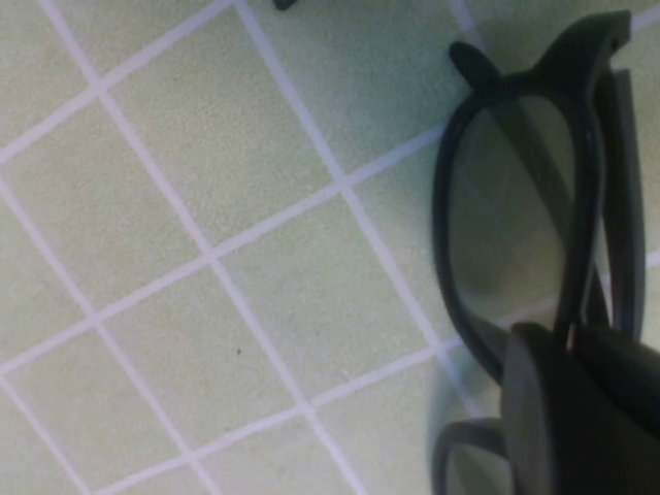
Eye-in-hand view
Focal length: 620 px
I want to know how far the surface at (124, 457) is from the camera. Use m. Leave out the unit.
0.190
Range to the surface at (311, 216) (m)? Leave out the unit.
0.154
Where along the depth axis is the lenses located at (516, 206), counting from the camera (m)? Leave out the unit.
0.142
Calculate the distance from the surface at (580, 243) to the lenses located at (516, 206). Use m. Leave out the unit.
0.016
Is it the case that the surface at (474, 59) is closer to the camera than the surface at (498, 410)?
Yes
